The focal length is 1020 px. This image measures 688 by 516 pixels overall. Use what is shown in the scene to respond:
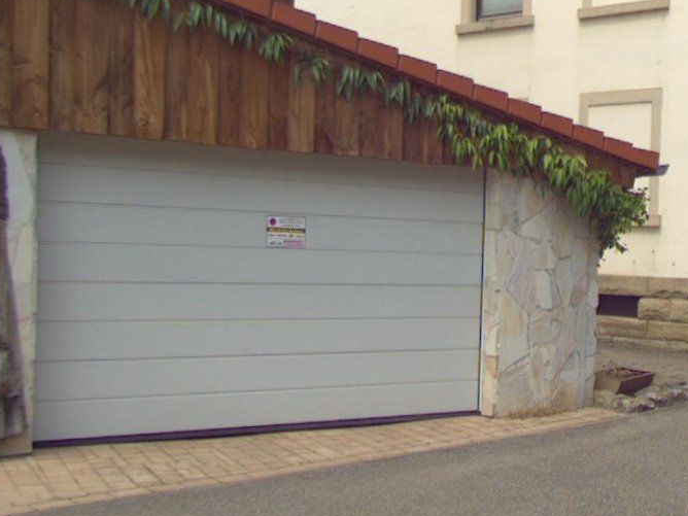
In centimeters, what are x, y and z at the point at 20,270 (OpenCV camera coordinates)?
(-196, 8, 673)

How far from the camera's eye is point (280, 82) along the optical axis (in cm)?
735

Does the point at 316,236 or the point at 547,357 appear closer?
the point at 316,236

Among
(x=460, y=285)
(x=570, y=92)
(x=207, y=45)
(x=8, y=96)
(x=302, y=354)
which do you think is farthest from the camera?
(x=570, y=92)

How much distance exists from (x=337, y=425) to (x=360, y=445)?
2.45 feet

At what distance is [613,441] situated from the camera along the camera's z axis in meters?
7.25

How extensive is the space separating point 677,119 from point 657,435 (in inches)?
281

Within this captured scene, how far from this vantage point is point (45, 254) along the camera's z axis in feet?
22.9

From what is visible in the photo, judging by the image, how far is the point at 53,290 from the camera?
700 centimetres

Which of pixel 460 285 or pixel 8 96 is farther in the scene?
pixel 460 285

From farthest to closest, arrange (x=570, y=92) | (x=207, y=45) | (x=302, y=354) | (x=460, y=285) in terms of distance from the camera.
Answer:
(x=570, y=92) → (x=460, y=285) → (x=302, y=354) → (x=207, y=45)

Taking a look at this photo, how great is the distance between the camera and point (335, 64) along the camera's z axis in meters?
7.49

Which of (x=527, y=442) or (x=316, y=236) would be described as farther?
(x=316, y=236)

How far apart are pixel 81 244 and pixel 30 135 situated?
77cm

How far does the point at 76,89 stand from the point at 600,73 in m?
9.37

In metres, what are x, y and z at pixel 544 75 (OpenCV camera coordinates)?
(2.99, -2.60, 15.00)

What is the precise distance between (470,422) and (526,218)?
169cm

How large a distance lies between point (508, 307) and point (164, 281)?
273cm

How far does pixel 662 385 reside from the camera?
9217 millimetres

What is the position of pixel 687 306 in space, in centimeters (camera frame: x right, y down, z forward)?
(462, 62, 1325)

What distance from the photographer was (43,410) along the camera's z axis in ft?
23.0

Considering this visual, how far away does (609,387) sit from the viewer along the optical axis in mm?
9181

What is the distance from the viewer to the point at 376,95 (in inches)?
300
